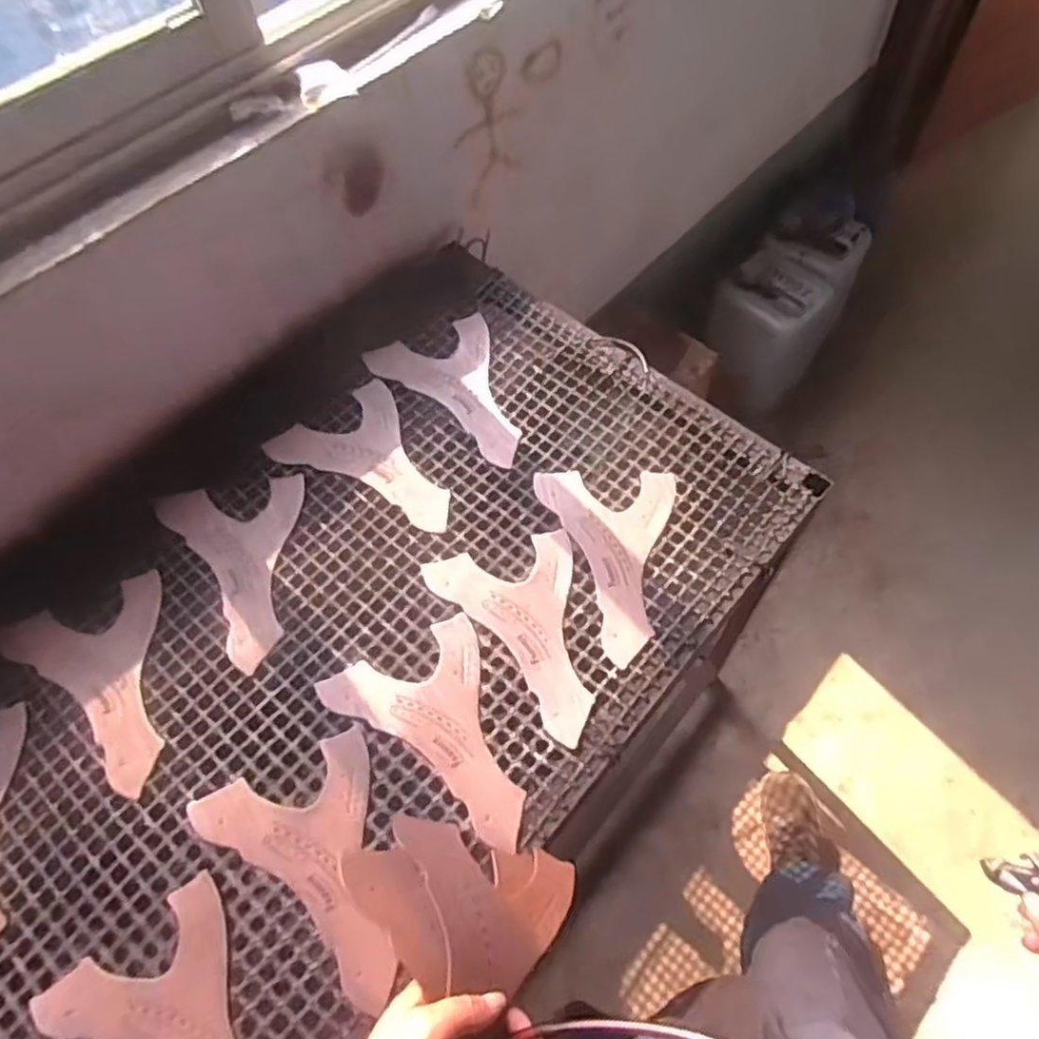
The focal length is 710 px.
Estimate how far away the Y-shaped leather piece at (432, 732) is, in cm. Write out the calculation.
Opposite edges: (431, 626), (522, 813)
Actual span ≈ 19.3 cm
Span in the image = √((522 − 431)² + (813 − 626)²) = 208 px
Depth = focal length × actual span / span in the image = 710 × 19.3 / 208 = 65.9 cm
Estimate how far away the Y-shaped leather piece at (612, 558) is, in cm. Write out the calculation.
Opposite edges: (640, 474), (639, 652)
Actual span ≈ 18.8 cm
Span in the image = √((640 − 639)² + (652 − 474)²) = 178 px
Depth = focal length × actual span / span in the image = 710 × 18.8 / 178 = 75.0 cm
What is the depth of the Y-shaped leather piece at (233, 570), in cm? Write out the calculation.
Opposite edges: (300, 473), (247, 675)
Actual span ≈ 22.0 cm
Span in the image = √((300 − 247)² + (675 − 473)²) = 209 px
Depth = focal length × actual span / span in the image = 710 × 22.0 / 209 = 74.7 cm
